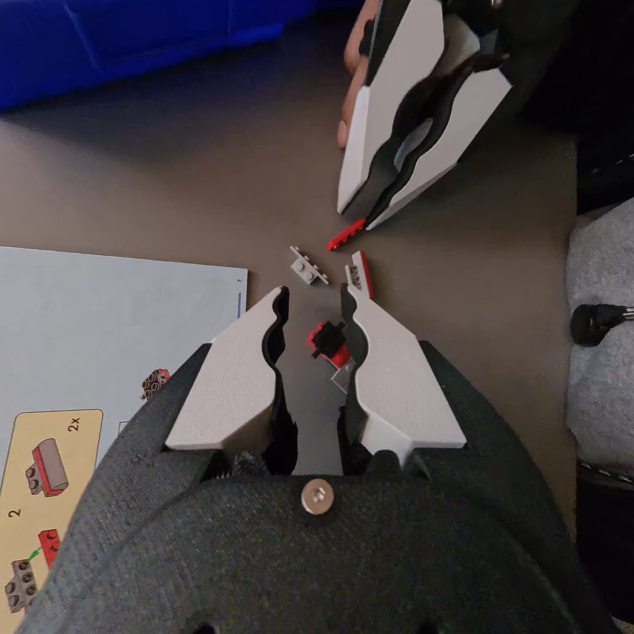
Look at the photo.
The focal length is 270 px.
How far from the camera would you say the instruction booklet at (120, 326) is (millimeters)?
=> 135 millimeters
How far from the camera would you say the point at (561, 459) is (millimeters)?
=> 199 millimeters
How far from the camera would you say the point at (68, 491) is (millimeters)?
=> 117 millimeters
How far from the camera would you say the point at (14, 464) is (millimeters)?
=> 114 millimeters
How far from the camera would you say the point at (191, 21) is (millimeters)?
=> 140 millimeters
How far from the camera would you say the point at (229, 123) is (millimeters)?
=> 176 millimeters
